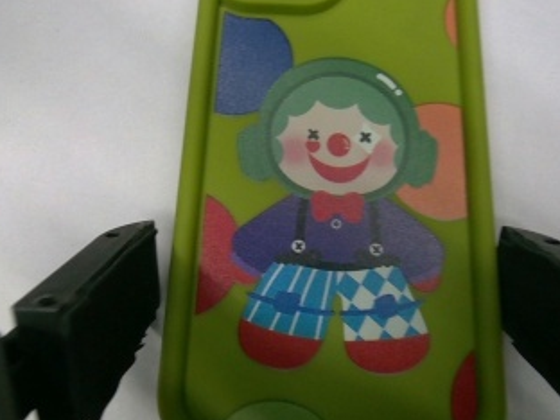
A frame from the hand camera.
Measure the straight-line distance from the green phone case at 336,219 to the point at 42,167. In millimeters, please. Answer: I'd say 84 mm.
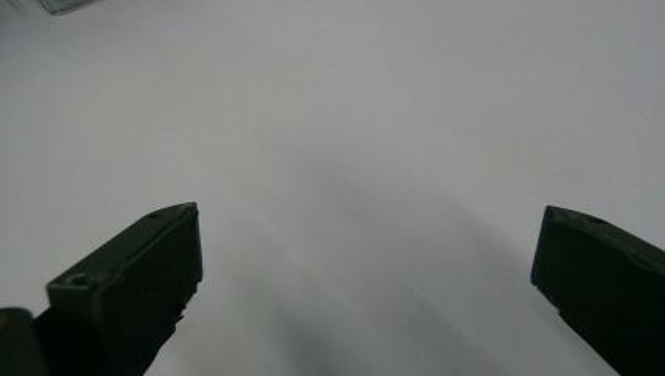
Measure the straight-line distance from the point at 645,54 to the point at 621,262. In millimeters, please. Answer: I'd say 214 mm.
